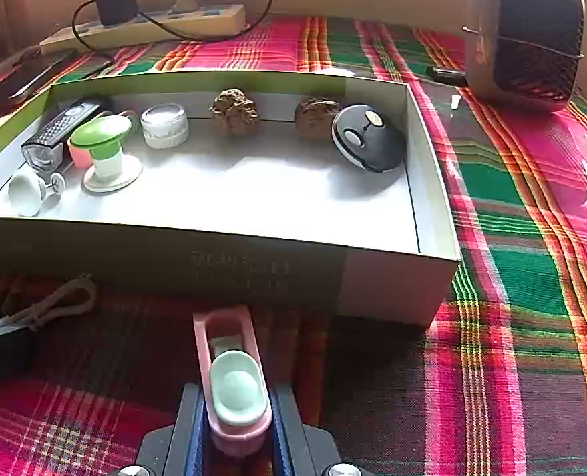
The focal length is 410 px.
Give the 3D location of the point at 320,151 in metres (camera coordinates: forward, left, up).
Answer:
(0.228, -0.016, 0.049)

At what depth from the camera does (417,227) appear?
18.4cm

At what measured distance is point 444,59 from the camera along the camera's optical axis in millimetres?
400

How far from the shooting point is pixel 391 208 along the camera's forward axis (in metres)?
0.194

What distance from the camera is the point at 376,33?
17.95 inches

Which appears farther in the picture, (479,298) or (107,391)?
(479,298)

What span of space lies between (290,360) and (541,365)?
101 mm

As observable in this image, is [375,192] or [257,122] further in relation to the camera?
[257,122]

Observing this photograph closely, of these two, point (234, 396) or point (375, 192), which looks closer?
point (234, 396)

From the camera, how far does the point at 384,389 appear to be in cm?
12.9

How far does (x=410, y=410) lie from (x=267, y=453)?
0.161 ft

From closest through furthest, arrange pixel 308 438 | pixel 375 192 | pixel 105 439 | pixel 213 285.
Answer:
1. pixel 308 438
2. pixel 105 439
3. pixel 213 285
4. pixel 375 192

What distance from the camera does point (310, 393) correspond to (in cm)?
12.7

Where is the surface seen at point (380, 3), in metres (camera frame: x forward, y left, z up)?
(0.485, -0.128, 0.319)

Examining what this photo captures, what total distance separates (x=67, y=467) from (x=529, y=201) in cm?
25.7

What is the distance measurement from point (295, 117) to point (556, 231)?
0.159 meters

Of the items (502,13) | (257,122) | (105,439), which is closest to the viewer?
(105,439)

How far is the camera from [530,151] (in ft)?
0.847

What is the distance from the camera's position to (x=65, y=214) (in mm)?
188

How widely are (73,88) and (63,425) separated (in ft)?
0.749

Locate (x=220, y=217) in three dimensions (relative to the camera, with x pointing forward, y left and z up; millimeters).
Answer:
(186, 33, 10)

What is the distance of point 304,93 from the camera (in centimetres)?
23.7

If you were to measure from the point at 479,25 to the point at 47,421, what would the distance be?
1.233 ft
